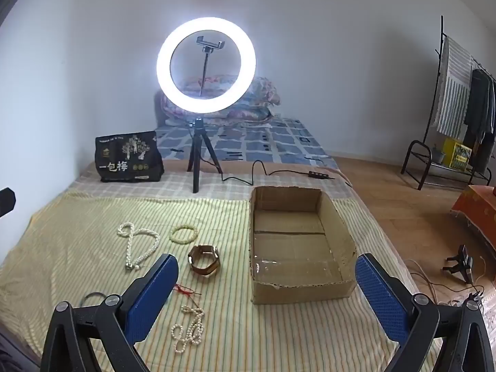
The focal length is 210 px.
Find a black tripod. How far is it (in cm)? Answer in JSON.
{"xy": [206, 65], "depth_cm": 44.3}
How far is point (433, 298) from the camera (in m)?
0.604
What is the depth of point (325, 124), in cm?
176.8
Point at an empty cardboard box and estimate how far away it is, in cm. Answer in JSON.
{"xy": [298, 290], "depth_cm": 26.6}
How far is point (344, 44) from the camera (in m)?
1.363
